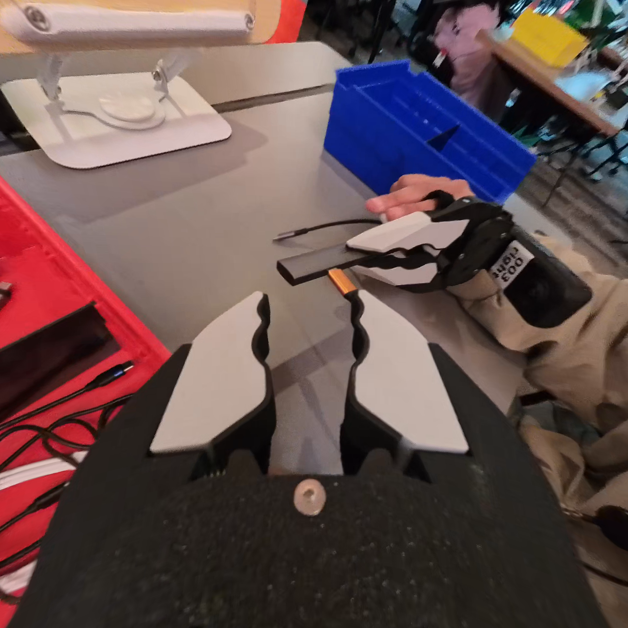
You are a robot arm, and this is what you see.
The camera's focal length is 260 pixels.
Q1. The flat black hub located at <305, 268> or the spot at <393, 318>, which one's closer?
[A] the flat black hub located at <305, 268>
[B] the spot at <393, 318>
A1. B

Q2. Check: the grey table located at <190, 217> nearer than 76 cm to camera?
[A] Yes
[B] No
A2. A

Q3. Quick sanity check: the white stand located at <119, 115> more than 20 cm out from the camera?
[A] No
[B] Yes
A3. B

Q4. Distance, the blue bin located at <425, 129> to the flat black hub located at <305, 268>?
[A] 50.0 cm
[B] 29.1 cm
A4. A

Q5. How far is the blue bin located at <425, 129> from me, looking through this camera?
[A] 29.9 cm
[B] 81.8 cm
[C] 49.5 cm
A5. C

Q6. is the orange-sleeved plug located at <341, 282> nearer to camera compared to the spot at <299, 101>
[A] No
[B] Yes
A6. B

